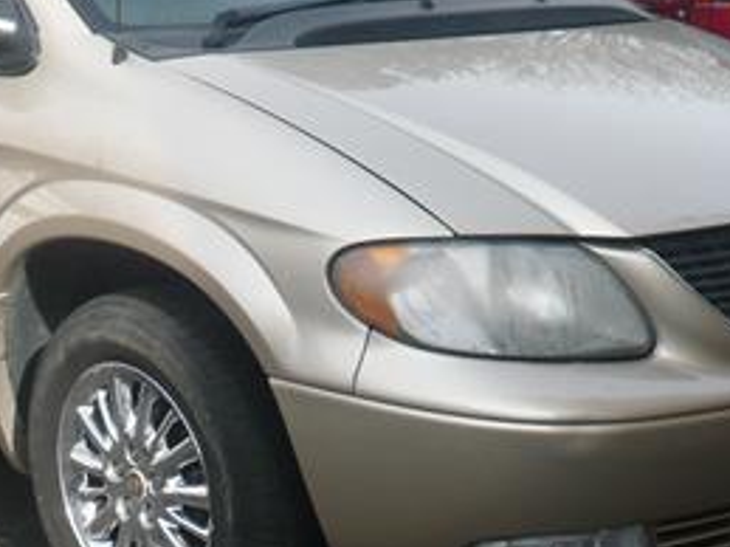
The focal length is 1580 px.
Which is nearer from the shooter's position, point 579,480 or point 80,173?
point 579,480

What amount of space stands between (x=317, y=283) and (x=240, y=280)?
161mm

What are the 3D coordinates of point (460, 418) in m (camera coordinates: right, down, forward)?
(0.15, 0.23, 2.58)

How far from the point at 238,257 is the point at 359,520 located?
1.65ft

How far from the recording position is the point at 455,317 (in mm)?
2643

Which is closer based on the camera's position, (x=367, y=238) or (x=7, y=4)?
(x=367, y=238)

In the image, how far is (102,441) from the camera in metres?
3.17

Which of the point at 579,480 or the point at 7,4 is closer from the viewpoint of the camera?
the point at 579,480

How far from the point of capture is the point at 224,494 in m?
2.89

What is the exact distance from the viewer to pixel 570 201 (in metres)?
2.73

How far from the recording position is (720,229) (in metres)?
2.80

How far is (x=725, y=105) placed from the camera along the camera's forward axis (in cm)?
322

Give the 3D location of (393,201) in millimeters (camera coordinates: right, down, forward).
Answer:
(46, -122, 2700)

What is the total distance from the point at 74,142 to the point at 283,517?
0.85 m

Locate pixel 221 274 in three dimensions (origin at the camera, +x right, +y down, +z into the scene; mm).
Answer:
(-256, 2, 2807)

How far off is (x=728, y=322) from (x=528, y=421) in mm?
415

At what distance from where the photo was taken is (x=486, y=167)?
2.78 m

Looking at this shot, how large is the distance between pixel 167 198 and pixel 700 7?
9.21ft

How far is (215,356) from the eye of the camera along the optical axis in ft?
9.55

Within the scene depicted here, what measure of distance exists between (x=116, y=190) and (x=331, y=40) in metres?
0.57

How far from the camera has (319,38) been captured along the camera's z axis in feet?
10.7
